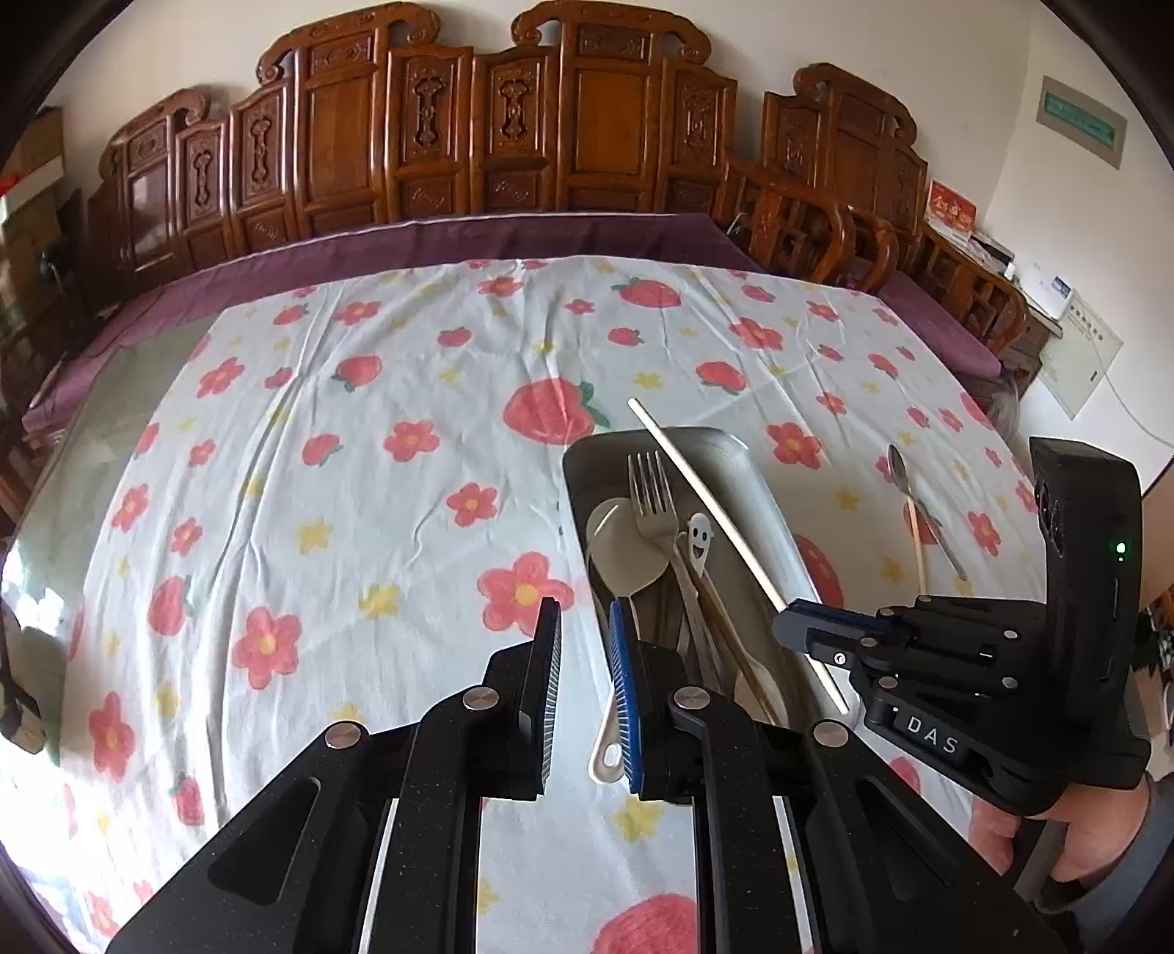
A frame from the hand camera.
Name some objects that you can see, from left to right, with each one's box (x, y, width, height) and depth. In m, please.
purple sofa cushion: [23, 213, 738, 220]; 0.926 m
floral tablecloth: [29, 258, 1015, 696]; 0.293 m
metal tray: [563, 427, 257, 301]; 0.278 m
metal spoon: [586, 497, 82, 287]; 0.256 m
metal fork: [627, 451, 96, 241]; 0.274 m
metal spoon: [677, 512, 48, 173]; 0.284 m
purple sofa cushion: [847, 258, 155, 120]; 0.802 m

